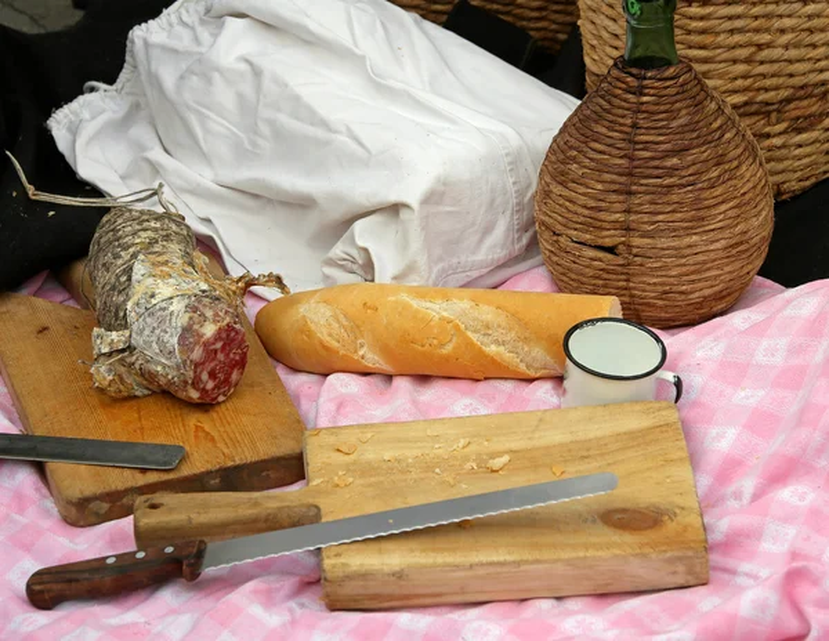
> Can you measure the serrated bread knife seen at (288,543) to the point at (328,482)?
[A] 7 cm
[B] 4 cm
[A]
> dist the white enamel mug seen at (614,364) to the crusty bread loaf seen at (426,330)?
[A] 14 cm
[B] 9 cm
[A]
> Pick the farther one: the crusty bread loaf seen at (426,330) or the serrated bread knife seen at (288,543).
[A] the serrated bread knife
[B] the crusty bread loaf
[B]
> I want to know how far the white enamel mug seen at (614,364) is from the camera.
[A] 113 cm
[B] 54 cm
[A]
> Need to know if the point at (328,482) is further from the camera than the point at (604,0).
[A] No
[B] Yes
[A]
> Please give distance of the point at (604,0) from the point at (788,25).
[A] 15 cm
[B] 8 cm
[A]
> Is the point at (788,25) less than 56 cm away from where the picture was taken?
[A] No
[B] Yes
[A]
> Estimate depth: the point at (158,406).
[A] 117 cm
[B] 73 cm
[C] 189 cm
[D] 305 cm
[A]
